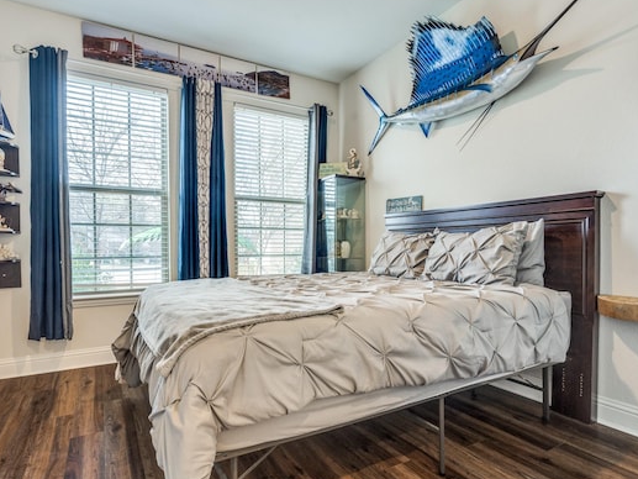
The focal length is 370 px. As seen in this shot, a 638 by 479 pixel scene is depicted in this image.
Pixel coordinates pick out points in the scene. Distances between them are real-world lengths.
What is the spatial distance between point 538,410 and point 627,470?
59cm

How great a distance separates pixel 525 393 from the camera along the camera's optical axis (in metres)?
2.45

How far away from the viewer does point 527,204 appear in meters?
2.40

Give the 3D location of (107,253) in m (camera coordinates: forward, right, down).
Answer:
(3.21, -1.89, 0.13)

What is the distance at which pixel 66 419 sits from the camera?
206cm

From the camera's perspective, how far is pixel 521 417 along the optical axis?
7.08 ft

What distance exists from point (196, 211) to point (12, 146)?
1.46 meters

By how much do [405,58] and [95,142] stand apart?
115 inches

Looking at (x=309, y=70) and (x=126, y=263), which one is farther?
(x=309, y=70)

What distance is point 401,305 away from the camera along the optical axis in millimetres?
1586

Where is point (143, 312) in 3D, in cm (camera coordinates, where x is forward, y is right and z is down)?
(193, -94, 39)

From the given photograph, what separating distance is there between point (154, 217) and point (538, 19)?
336 centimetres

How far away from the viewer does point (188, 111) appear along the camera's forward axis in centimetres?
342

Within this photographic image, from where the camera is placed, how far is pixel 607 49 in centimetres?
214

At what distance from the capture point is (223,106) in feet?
12.3

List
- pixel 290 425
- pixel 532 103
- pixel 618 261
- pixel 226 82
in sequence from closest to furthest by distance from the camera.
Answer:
pixel 290 425 → pixel 618 261 → pixel 532 103 → pixel 226 82

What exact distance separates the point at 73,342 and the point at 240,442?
2.61 m

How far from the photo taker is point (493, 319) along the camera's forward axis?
1.74 m

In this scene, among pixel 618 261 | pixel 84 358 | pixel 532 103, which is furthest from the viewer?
pixel 84 358

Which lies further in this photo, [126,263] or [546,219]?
[126,263]

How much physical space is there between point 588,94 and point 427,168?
4.14ft

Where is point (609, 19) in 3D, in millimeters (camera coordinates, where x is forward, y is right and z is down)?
(2144, 1622, -1235)
